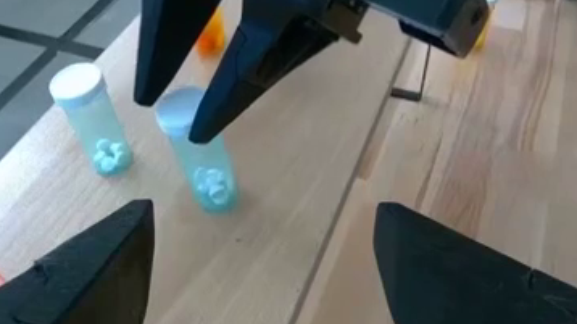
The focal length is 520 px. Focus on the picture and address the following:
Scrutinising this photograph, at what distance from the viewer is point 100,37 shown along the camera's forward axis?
6.566ft

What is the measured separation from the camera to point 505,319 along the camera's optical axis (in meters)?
0.072

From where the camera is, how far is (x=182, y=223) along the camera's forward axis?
0.258 meters

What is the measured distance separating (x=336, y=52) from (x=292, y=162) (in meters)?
0.094

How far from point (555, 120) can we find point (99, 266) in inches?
19.22

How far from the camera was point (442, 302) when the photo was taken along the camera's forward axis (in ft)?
0.281

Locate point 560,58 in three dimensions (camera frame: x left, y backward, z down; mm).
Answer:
(-261, -532, -101)

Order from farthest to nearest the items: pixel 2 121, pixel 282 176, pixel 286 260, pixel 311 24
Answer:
pixel 2 121, pixel 282 176, pixel 286 260, pixel 311 24

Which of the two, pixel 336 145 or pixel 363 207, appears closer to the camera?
pixel 336 145

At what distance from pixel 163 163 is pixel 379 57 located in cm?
14.8

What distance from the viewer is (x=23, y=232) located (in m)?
0.259

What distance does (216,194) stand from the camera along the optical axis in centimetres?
25.1

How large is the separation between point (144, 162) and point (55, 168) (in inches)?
2.08

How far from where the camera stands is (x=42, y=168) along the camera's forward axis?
287 millimetres

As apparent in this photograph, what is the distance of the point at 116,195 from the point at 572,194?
351mm

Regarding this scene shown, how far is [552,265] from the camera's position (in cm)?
39.6

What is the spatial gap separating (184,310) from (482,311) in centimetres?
17.5

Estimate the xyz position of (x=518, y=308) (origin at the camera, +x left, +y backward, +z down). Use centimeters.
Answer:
(-2.8, -7.0, 1.8)

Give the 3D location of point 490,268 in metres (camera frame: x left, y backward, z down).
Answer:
(-0.029, -0.081, 0.015)

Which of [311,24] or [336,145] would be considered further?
[336,145]

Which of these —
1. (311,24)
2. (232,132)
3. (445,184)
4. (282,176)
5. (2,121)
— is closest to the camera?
(311,24)

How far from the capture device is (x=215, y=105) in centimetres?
21.2

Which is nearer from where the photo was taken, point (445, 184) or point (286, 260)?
point (286, 260)
